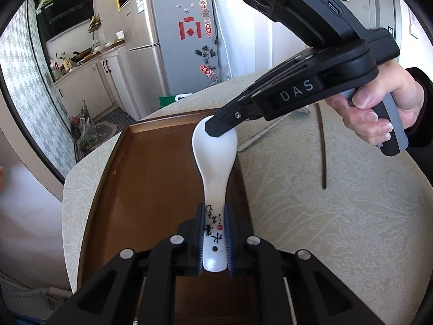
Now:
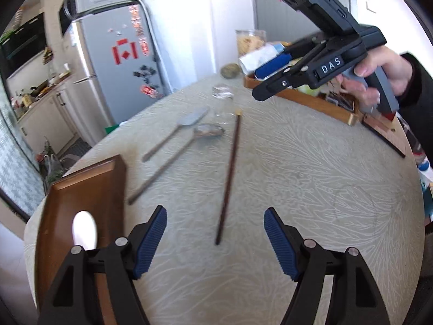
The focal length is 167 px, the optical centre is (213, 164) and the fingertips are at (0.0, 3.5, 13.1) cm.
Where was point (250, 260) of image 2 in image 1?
[345, 203]
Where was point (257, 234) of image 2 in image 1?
[347, 186]
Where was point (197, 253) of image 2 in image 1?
[310, 194]
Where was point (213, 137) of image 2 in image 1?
[302, 114]
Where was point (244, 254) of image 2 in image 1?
[341, 199]
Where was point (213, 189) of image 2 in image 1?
[313, 150]
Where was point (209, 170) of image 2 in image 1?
[306, 137]
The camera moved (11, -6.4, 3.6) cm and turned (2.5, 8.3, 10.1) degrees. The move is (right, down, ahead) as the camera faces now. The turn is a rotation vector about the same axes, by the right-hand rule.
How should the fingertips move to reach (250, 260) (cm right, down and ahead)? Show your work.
Match in image 1: (345, 203)
Lens distortion: too large to triangulate
Depth ≈ 13.9 cm
Right of the camera ≈ 3.5 cm
Down from the camera ≈ 9.2 cm
Offset = (right, down, depth) − fingertips = (3.5, 9.2, 13.9) − (0.0, 3.5, 13.1) = (3.5, 5.7, 0.8) cm
Between the fingers? no
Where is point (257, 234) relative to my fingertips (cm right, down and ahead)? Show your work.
Match in image 1: (347, 186)
Lens distortion: too large to triangulate
Depth ≈ 15.6 cm
Right of the camera ≈ 4.5 cm
Down from the camera ≈ 7.1 cm
Offset = (right, down, depth) − fingertips = (4.5, 7.1, 15.6) − (0.0, 3.5, 13.1) = (4.5, 3.6, 2.5) cm
Between the fingers? no
